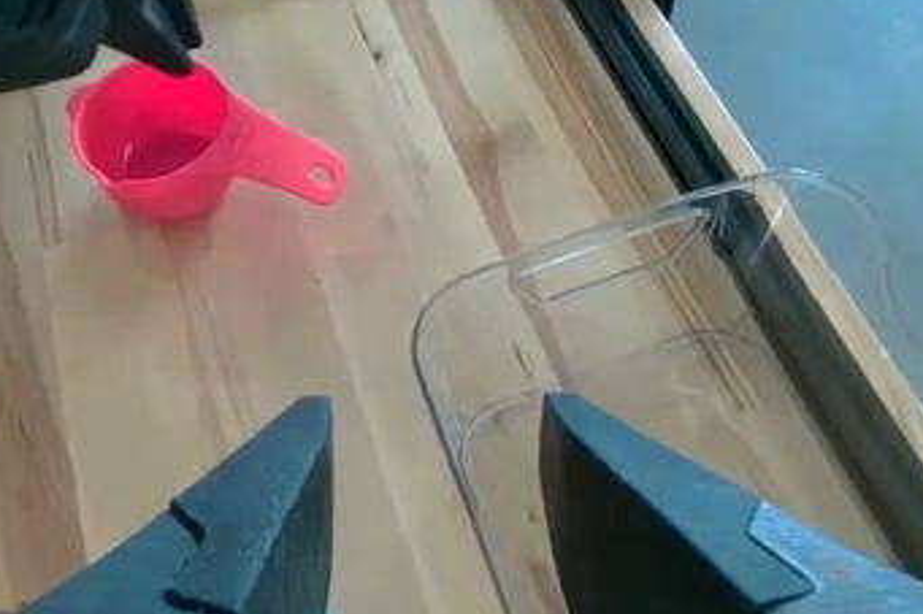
**Question:** Check the distance from my fingertips to the red cup. Report lengths in centimeters. Round it. Don't use digits.
**Answer:** Forty centimetres

